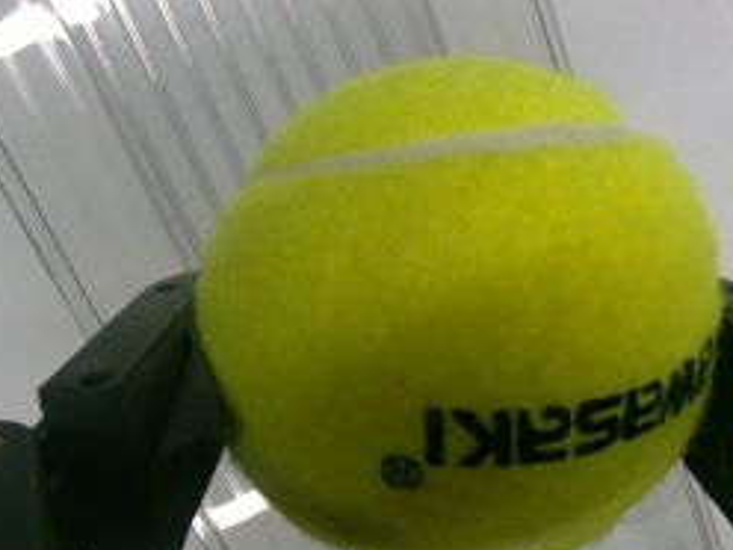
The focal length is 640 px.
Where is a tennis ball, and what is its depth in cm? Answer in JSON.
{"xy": [456, 303], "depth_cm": 5.3}
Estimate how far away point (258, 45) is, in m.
0.17
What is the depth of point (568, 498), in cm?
6.1
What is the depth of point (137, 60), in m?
0.17
